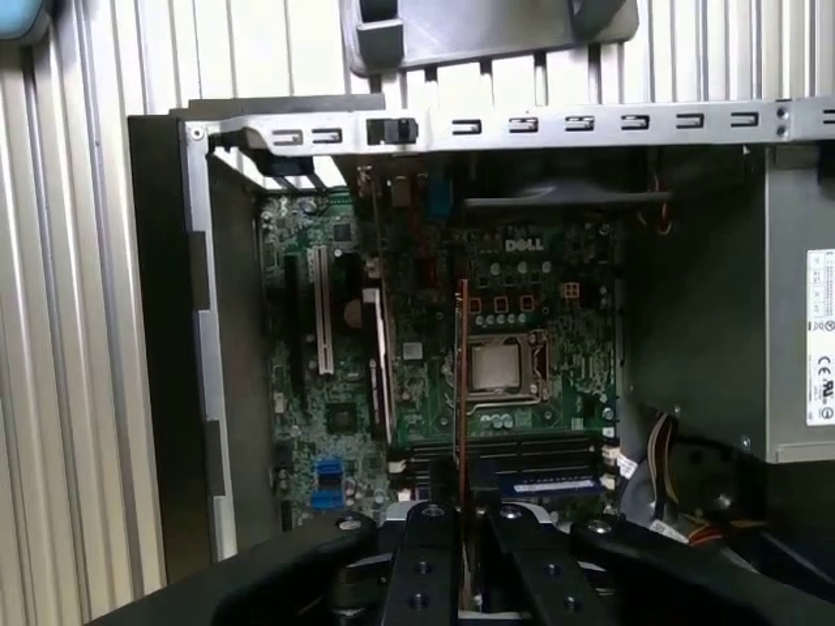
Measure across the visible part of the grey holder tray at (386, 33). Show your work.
True size ≈ 20.2 cm
Edge pixels: (343, 37), (630, 37)
Apparent size = 630 - 343 = 287 px
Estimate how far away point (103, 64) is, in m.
0.35
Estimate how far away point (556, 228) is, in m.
0.36
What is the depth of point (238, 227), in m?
0.32
